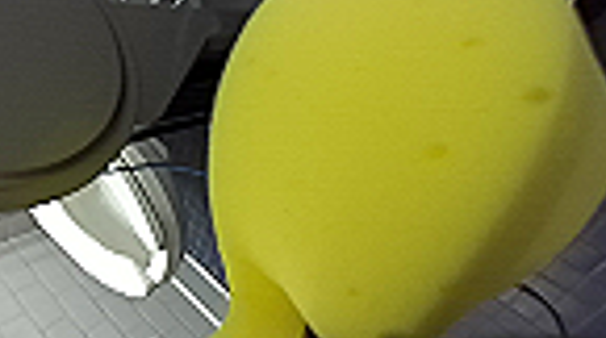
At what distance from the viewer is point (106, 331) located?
1.073 metres

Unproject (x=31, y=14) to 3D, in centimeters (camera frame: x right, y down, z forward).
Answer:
(-12.1, -6.9, 15.3)

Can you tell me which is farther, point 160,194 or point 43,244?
point 43,244

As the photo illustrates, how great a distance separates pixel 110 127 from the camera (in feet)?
0.569

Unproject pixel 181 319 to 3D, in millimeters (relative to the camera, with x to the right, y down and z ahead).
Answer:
(-394, 490, 1158)

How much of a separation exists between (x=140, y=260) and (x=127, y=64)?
2.268 ft

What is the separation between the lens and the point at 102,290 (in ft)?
3.777

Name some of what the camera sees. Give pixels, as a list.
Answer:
- sponge (407, 148)

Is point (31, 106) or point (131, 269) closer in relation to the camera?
point (31, 106)

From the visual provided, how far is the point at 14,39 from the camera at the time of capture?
14.7cm

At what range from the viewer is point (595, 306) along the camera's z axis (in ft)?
2.390

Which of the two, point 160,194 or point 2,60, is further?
point 160,194

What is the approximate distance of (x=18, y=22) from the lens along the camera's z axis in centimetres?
14.9

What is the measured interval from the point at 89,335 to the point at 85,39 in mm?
1177

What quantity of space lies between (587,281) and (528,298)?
10.7 centimetres

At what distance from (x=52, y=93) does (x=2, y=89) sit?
1.8cm

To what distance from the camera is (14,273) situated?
3.631 feet

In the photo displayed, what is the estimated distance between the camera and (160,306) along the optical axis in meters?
1.164
